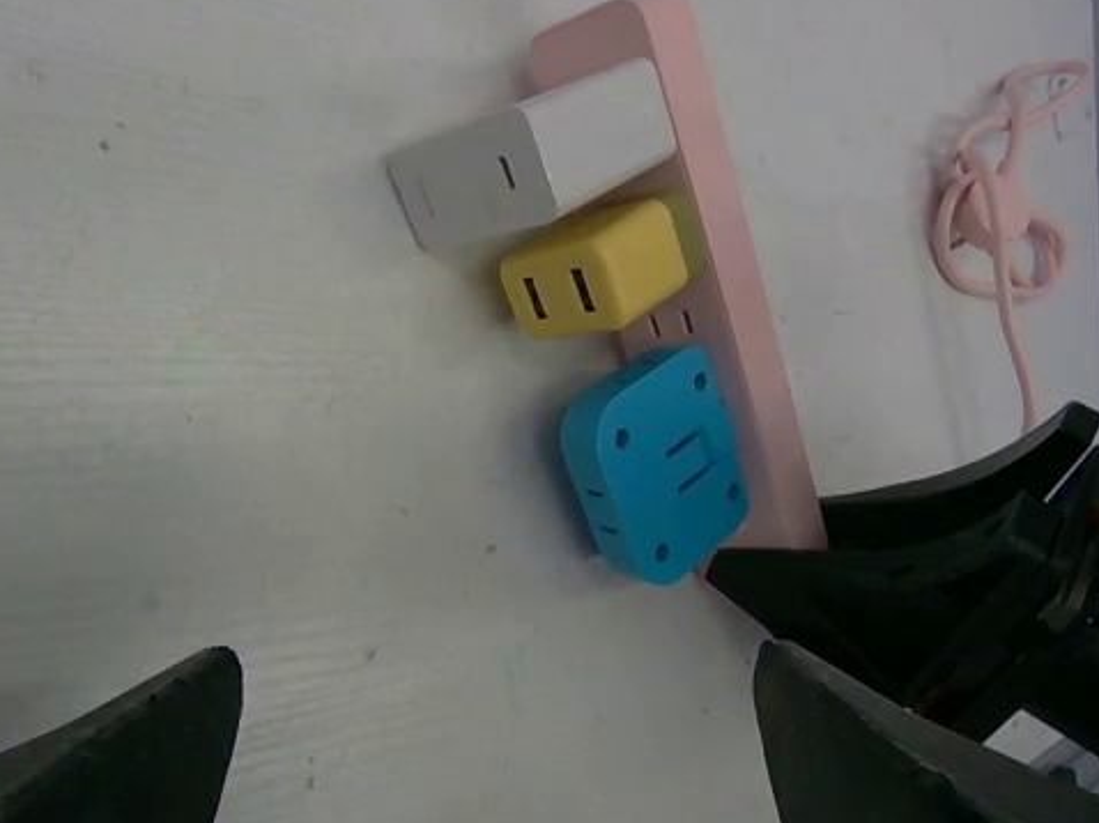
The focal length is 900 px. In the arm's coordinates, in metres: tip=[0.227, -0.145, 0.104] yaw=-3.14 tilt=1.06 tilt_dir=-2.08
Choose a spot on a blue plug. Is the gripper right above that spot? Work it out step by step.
Blue plug: at (649, 440)
Where the gripper would land: (254, 611)
Offset right in the picture ≈ 0.102 m
Offset up in the picture ≈ 0.046 m
Picture right, in the arm's axes = (cos(yaw), sin(yaw)) = (cos(-3.14), sin(-3.14)) = (-1.000, -0.002)
Picture up, in the arm's axes = (-sin(yaw), cos(yaw)) = (0.002, -1.000)
Move = offset right · picture right + offset up · picture up = 0.102 · (-1.000, -0.002) + 0.046 · (0.002, -1.000) = (-0.102, -0.046) m
Target = tip + move = (0.227, -0.145) + (-0.102, -0.046) = (0.125, -0.191) m
Distance to move = √((-0.102)² + (-0.046)²) = 0.112 m
Lined up (within 0.02 m)? 0.112 ≥ 0.02, so no
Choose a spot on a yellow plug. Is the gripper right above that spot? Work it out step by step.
Yellow plug: at (596, 270)
Where the gripper would land: (254, 611)
Offset right in the picture ≈ 0.069 m
Offset up in the picture ≈ 0.087 m
Picture right, in the arm's axes = (cos(yaw), sin(yaw)) = (cos(-3.14), sin(-3.14)) = (-1.000, -0.002)
Picture up, in the arm's axes = (-sin(yaw), cos(yaw)) = (0.002, -1.000)
Move = offset right · picture right + offset up · picture up = 0.069 · (-1.000, -0.002) + 0.087 · (0.002, -1.000) = (-0.069, -0.087) m
Target = tip + move = (0.227, -0.145) + (-0.069, -0.087) = (0.158, -0.232) m
Distance to move = √((-0.069)² + (-0.087)²) = 0.111 m
Lined up (within 0.02 m)? 0.111 ≥ 0.02, so no
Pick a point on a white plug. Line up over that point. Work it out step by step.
White plug: at (511, 171)
Where the gripper would land: (254, 611)
Offset right in the picture ≈ 0.044 m
Offset up in the picture ≈ 0.107 m
Picture right, in the arm's axes = (cos(yaw), sin(yaw)) = (cos(-3.14), sin(-3.14)) = (-1.000, -0.002)
Picture up, in the arm's axes = (-sin(yaw), cos(yaw)) = (0.002, -1.000)
Move = offset right · picture right + offset up · picture up = 0.044 · (-1.000, -0.002) + 0.107 · (0.002, -1.000) = (-0.044, -0.107) m
Target = tip + move = (0.227, -0.145) + (-0.044, -0.107) = (0.183, -0.252) m
Distance to move = √((-0.044)² + (-0.107)²) = 0.116 m
Already lined up (within 0.02 m)? 0.116 ≥ 0.02, so no
